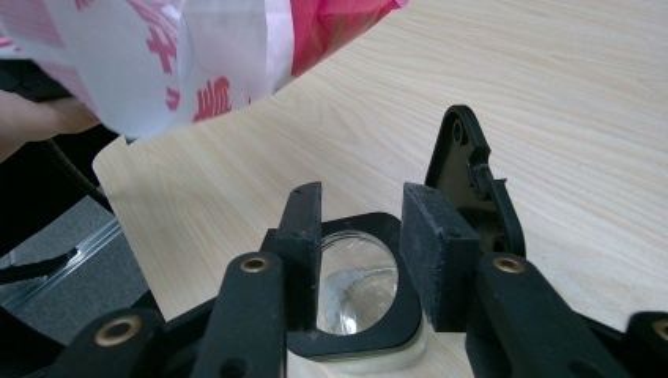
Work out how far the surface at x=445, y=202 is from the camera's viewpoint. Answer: Approximately 0.094 m
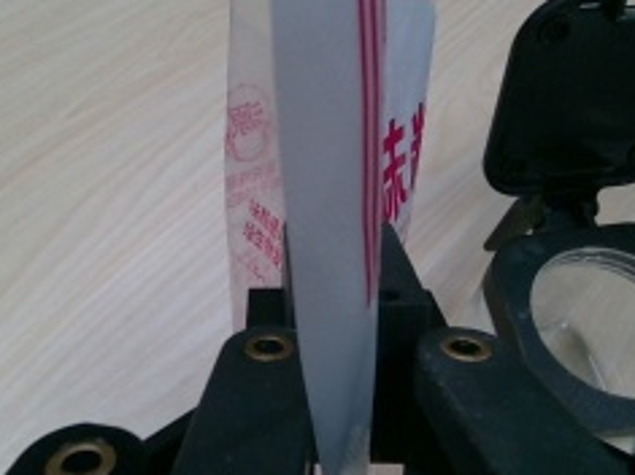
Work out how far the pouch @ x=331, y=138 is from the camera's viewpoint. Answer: Approximately 0.060 m
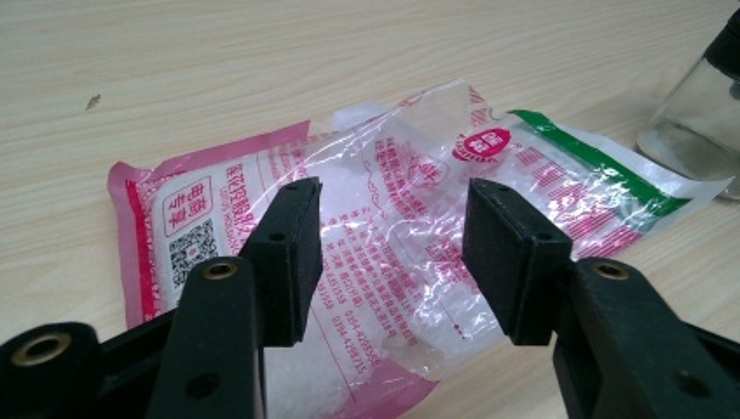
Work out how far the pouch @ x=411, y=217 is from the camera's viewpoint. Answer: Approximately 0.158 m
